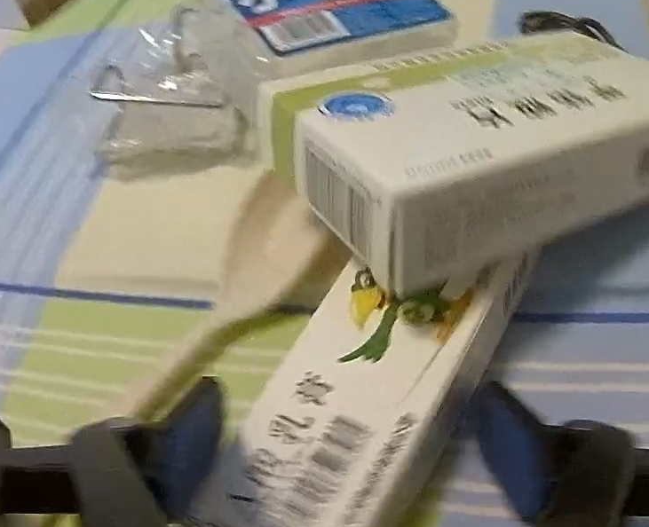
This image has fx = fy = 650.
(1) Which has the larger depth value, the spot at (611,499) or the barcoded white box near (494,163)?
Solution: The barcoded white box near (494,163)
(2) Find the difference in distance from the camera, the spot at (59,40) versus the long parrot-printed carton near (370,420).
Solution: Approximately 22.4 centimeters
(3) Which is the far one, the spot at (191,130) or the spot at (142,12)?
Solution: The spot at (142,12)
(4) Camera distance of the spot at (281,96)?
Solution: Approximately 16.9 centimeters
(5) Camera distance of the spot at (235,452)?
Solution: Approximately 13.1 centimeters
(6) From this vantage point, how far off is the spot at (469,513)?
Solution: Approximately 15.0 centimeters
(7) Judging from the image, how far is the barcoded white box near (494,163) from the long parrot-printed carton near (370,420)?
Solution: Approximately 6.1 centimeters
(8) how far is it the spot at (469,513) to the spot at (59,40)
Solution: Approximately 33.6 centimeters
